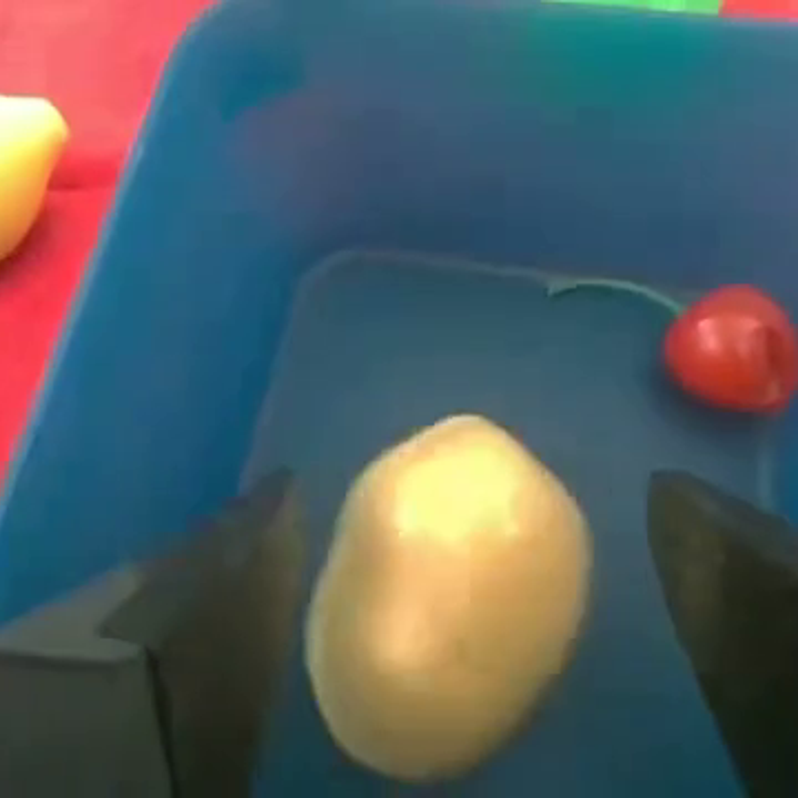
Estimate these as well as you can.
Operator: A tight bounding box around the cherry at pixel (732,351) must grow to also include the tan potato. Which side edge has to be pushed outward, the right or left one?
Robot: Left.
Operator: If the cherry at pixel (732,351) were pushed sideways until it fit snugly against the tan potato, which way would it travel in the photo, right or left?
Robot: Left.
